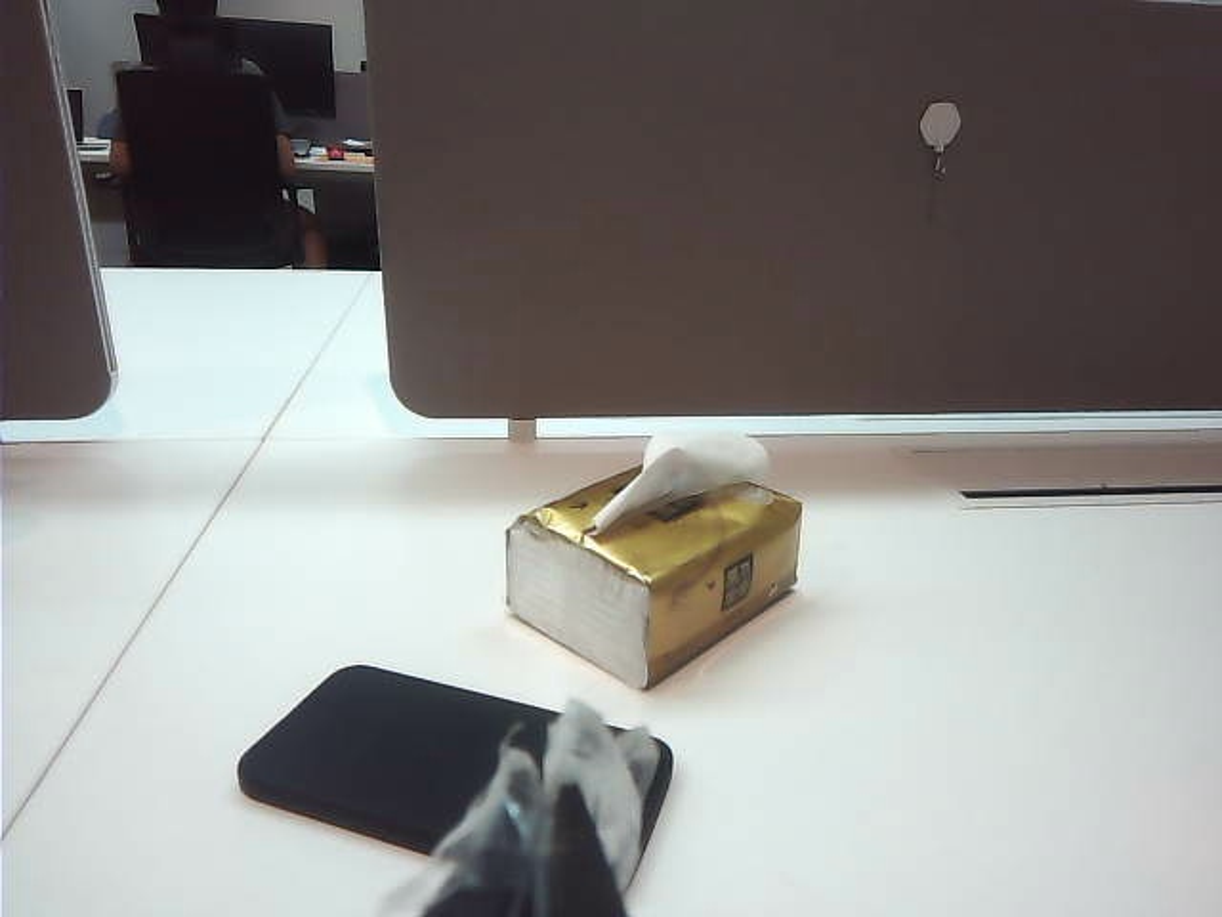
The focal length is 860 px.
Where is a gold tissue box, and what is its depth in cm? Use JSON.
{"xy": [638, 597], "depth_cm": 39.5}
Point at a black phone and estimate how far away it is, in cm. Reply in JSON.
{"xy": [384, 755], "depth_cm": 34.8}
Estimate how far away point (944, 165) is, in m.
0.659
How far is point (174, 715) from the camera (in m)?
0.381
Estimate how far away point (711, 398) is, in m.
0.707
